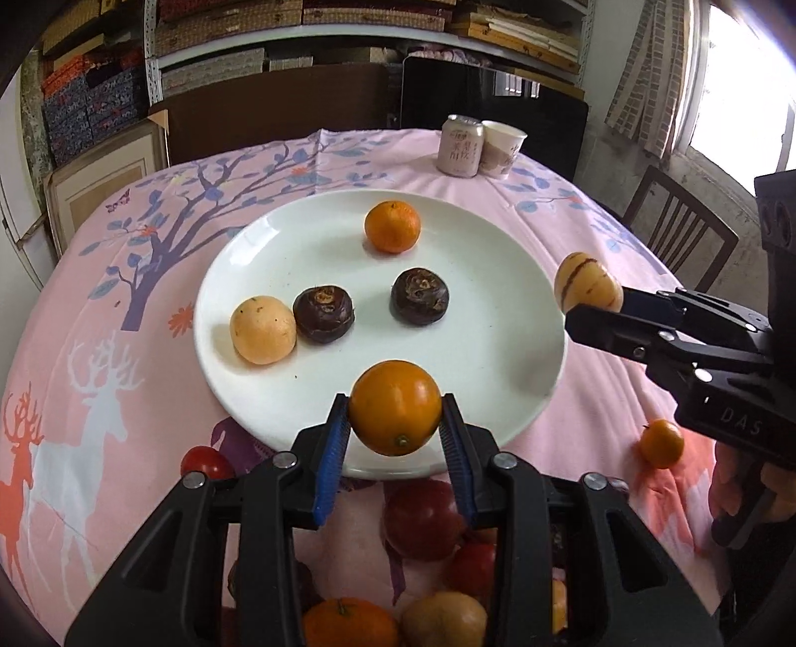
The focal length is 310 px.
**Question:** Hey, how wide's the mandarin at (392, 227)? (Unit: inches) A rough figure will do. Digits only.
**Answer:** 2

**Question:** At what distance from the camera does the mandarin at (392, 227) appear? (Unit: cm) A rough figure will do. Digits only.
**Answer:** 24

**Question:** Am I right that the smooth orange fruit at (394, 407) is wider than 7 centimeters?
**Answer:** No

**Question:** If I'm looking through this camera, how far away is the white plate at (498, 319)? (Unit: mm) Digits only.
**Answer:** 223

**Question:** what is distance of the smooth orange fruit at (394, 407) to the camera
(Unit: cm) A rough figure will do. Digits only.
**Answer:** 10

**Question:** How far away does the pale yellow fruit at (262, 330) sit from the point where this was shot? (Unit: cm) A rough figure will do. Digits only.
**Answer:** 16

